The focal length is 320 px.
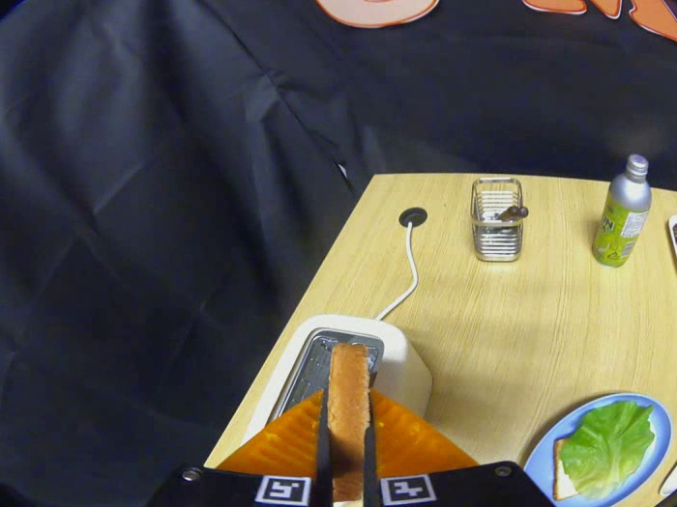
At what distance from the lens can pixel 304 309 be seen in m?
0.538

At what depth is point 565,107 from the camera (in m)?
0.429

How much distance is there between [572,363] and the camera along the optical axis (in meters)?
0.291

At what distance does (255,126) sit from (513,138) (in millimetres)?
611

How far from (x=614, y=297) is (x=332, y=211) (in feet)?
2.524

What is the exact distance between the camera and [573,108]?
420mm

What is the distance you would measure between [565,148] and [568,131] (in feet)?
0.158

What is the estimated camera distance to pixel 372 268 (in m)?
0.540

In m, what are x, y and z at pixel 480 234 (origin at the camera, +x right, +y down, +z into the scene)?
(0.202, -0.033, 0.421)

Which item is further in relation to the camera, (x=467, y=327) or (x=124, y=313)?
(x=124, y=313)

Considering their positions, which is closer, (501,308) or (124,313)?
(501,308)

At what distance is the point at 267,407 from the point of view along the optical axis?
0.849ft

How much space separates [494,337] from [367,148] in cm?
69.8

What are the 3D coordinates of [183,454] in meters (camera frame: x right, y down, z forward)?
(-0.436, 0.625, 0.621)

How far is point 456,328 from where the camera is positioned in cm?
40.1

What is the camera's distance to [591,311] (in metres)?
0.320

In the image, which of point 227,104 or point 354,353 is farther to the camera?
point 227,104
